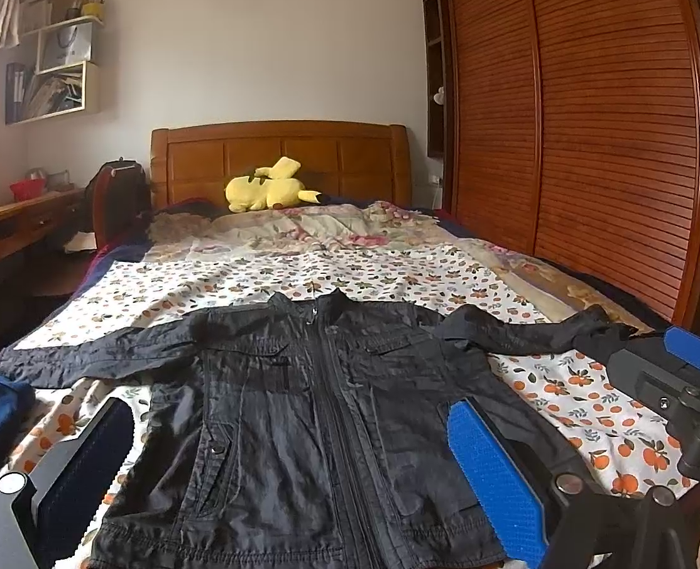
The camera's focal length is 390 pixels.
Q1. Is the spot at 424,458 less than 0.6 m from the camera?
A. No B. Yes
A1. B

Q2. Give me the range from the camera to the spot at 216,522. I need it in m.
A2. 0.3 m

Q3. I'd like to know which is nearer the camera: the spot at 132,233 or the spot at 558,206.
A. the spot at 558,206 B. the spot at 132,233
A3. A

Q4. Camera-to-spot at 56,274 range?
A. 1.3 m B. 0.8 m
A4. A

